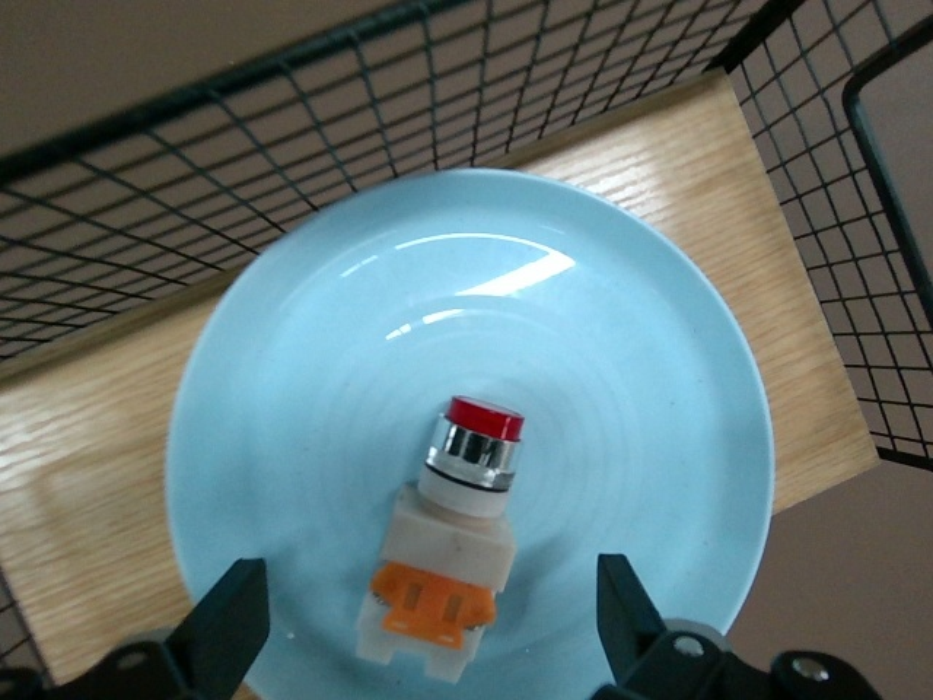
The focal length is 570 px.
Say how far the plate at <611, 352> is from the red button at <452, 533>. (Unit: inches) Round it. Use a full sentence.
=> The actual distance between the plate at <611, 352> and the red button at <452, 533> is close to 3 in.
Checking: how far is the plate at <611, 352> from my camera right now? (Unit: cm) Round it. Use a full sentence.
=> The distance between the lens and the plate at <611, 352> is 20 cm.
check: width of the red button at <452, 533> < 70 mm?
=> yes
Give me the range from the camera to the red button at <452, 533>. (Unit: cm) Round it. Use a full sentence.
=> The distance from the camera to the red button at <452, 533> is 17 cm.
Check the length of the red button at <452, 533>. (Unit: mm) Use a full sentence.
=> Based on the photo, the length of the red button at <452, 533> is estimated at 80 mm.
